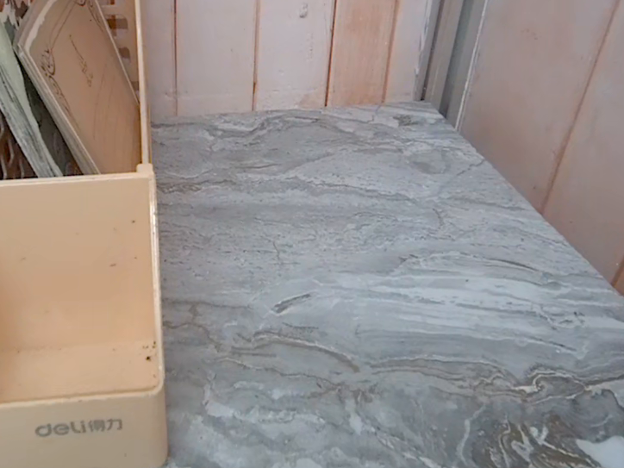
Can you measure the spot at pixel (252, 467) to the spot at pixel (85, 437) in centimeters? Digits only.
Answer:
7.2
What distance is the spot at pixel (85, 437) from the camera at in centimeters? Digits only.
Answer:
21.9
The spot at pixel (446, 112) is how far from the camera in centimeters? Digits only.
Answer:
55.7
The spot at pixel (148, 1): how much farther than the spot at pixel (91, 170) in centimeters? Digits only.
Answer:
18.3
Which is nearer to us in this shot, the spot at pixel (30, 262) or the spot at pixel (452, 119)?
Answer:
spot at pixel (30, 262)
